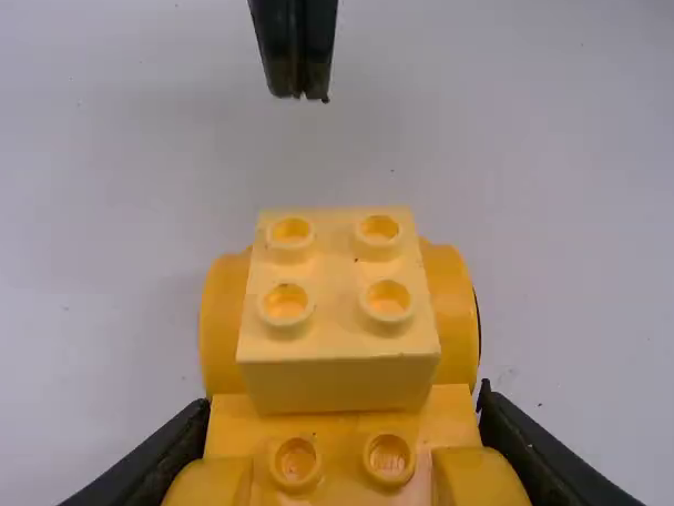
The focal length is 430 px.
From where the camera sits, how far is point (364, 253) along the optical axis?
7.8 cm

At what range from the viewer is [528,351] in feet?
0.366

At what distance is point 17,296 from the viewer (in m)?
0.126

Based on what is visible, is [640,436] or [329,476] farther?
[640,436]

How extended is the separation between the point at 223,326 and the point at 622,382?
98mm

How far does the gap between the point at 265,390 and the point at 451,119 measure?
0.473 feet

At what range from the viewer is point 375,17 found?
9.44 inches

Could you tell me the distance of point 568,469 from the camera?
0.060m

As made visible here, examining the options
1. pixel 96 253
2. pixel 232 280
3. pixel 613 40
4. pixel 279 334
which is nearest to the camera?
pixel 279 334

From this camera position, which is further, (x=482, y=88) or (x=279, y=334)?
(x=482, y=88)

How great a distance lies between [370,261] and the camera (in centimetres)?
7.8

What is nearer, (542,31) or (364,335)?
(364,335)

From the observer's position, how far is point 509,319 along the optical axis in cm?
11.8

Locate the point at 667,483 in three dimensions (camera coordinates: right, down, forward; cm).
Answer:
(7.2, 5.0, 9.1)

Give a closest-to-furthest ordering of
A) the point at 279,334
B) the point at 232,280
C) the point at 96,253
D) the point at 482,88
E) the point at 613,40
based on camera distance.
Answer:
the point at 279,334 → the point at 232,280 → the point at 96,253 → the point at 482,88 → the point at 613,40

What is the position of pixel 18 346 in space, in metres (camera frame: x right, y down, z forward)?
(-0.086, 0.025, 0.116)

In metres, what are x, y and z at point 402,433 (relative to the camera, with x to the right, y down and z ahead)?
(0.011, 0.031, 0.072)

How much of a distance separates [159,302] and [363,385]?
77mm

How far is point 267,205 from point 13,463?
0.095m

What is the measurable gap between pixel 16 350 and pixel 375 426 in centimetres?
10.0

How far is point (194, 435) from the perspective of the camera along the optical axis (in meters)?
0.078

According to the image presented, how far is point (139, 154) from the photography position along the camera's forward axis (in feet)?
0.547
